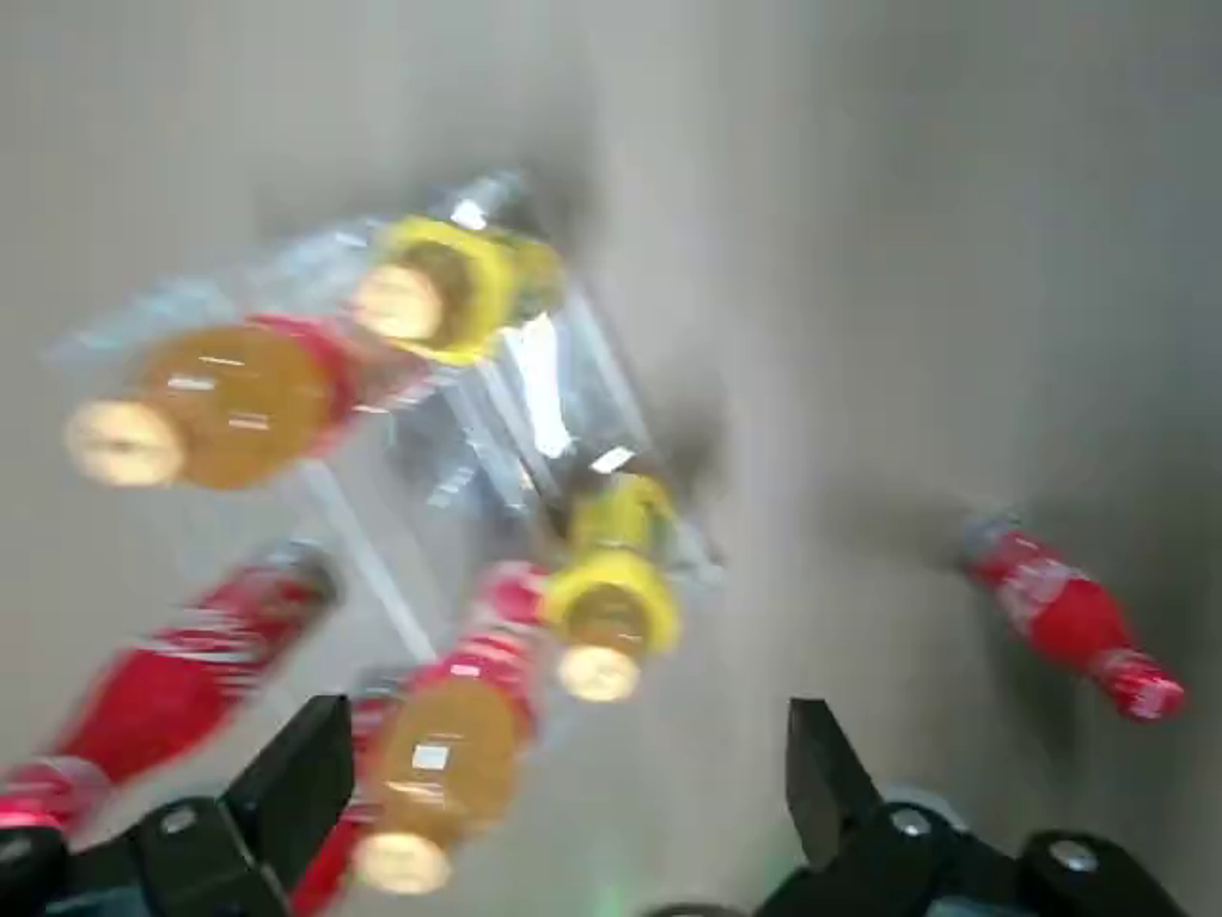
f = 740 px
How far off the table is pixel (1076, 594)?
126 millimeters.
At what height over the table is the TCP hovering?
364 millimeters.
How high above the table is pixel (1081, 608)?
136 millimeters.
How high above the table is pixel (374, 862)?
276 millimeters.
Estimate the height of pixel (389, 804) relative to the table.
267 millimeters.
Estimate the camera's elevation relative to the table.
496 millimeters.
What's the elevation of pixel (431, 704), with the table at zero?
222 millimeters.
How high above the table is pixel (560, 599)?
178 millimeters.
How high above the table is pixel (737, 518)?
0 millimeters.
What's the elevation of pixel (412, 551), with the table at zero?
0 millimeters.
